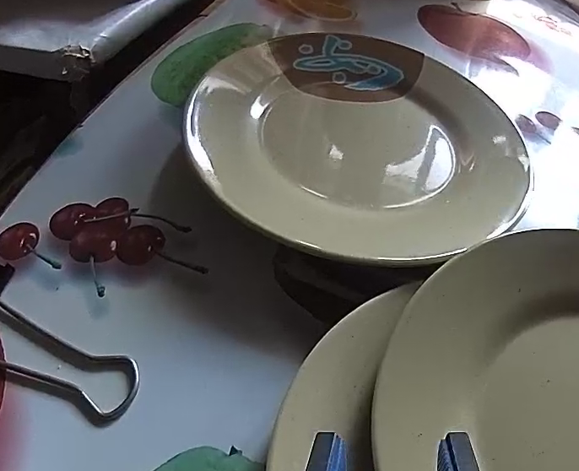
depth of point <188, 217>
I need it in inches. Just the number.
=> 7.6
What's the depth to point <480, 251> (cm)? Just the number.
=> 15.5
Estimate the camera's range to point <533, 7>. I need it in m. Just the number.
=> 0.396
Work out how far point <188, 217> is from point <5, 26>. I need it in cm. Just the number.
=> 23.3
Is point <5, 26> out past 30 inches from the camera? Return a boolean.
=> False
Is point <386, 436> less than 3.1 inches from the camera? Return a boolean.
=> False
